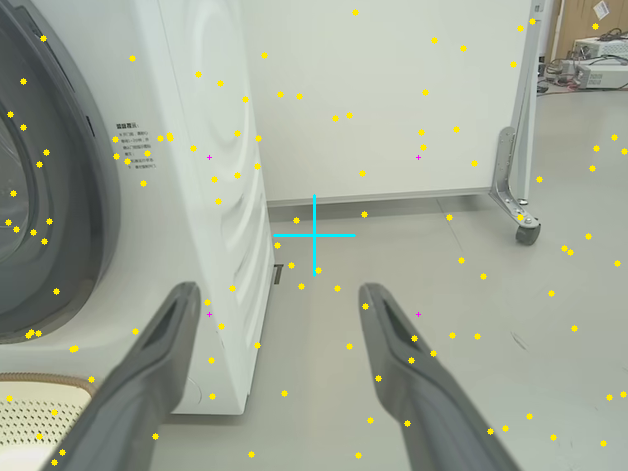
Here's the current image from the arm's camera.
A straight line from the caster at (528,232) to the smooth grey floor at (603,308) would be 0.247 m long.
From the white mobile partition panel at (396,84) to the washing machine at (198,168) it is 0.673 m.
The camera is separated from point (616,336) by 0.755 m.
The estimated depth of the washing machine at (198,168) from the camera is 0.470 m.
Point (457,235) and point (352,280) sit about 0.331 m from each other.
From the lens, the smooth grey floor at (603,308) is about 0.822 m away.
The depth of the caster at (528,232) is 1.015 m.
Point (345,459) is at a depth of 0.554 m.
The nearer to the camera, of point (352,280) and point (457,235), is point (352,280).
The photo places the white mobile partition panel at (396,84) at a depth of 1.005 m.
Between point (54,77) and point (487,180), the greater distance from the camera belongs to point (487,180).
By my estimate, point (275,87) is 0.998 m from the camera.
